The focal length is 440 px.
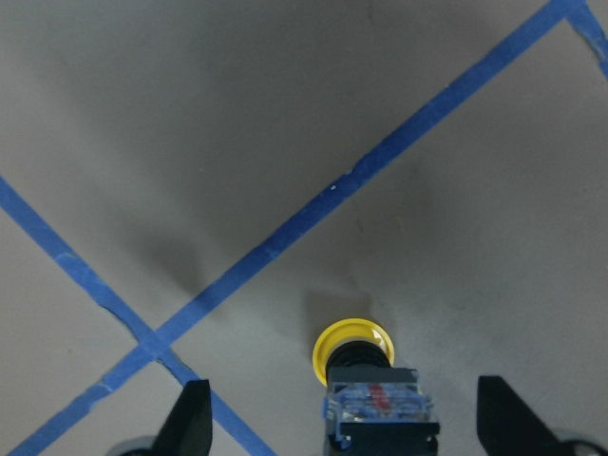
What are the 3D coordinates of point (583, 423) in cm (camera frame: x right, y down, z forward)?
(14.5, 10.1, 22.9)

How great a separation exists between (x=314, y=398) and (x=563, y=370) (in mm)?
127

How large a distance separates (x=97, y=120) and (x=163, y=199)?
0.043 meters

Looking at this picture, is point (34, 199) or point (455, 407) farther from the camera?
point (455, 407)

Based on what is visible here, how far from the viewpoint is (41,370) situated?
0.682 feet

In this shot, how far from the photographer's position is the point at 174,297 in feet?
0.672

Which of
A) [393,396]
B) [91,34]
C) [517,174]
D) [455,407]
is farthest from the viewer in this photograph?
[455,407]

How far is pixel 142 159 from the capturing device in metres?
0.192

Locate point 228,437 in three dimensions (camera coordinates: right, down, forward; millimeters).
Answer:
(-39, 103, 219)

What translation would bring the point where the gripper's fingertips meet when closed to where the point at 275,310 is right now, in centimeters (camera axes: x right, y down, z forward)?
(-2.7, -1.9, 4.8)

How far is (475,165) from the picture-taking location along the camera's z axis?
0.657 ft

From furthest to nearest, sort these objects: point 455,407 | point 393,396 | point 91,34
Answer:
point 455,407 > point 91,34 > point 393,396

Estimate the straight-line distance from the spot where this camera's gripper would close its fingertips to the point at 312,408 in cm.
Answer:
6.8

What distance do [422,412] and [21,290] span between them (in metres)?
0.180

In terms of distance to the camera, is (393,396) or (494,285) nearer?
(393,396)

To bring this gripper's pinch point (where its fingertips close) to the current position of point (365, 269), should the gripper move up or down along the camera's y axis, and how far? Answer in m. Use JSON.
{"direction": "up", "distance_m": 0.039}

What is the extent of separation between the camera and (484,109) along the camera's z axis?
19.6 centimetres

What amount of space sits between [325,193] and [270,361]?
0.086 m

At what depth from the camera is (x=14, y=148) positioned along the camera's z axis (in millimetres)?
189

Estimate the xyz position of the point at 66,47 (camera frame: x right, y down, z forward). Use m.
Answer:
(-0.100, -0.076, 0.182)

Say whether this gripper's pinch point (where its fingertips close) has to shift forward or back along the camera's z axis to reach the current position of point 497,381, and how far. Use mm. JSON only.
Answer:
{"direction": "back", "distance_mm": 22}

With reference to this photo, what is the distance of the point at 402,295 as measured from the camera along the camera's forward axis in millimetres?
211

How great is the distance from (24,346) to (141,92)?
0.426 feet

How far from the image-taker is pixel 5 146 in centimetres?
18.8

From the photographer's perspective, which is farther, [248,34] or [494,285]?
[494,285]

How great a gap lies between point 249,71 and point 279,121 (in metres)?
0.024

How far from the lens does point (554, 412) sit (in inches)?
8.94
